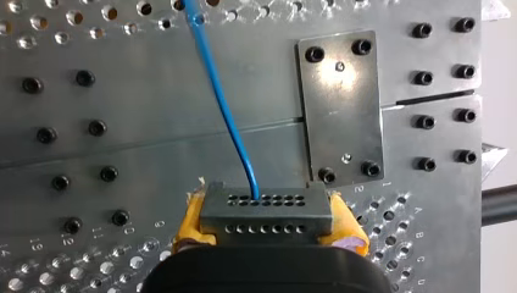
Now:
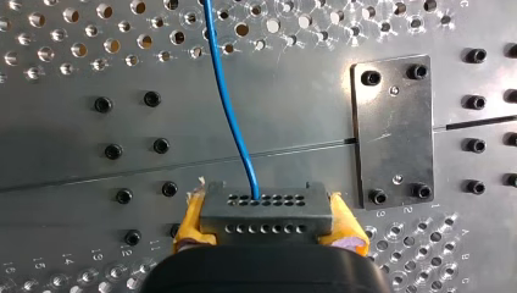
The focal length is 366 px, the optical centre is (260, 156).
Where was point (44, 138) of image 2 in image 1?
out of view
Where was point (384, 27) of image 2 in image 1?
[328, 2]
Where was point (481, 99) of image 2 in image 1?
[428, 75]
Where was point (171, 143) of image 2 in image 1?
[108, 125]
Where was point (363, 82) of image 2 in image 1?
[308, 58]
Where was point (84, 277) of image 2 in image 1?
[23, 269]
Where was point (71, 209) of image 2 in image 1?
[5, 197]
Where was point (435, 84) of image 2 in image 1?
[382, 60]
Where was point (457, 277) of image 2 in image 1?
[413, 256]
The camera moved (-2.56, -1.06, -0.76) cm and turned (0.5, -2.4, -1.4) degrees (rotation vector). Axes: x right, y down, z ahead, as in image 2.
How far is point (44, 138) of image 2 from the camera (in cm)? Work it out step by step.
In image 1: out of view, so can't triangulate
Depth by eye ~ 23.4 cm
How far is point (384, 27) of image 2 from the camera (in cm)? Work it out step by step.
In image 1: (328, 2)
Lens distortion: small
With the camera's turn undone = (328, 2) rotated by (-0.5, 2.4, 1.4) degrees = (347, 6)
Parallax in x = 347 - 384 = -37 px
Pixels from centre = 347 - 260 = 87 px
Depth = (focal length * move right - pixels from centre * move ahead) / parallax = (366 * (-2.56) - 87 * (-0.76)) / (-37) = (-936.96 - (-66.12)) / (-37) = -870.84 / (-37) = 23.5 cm
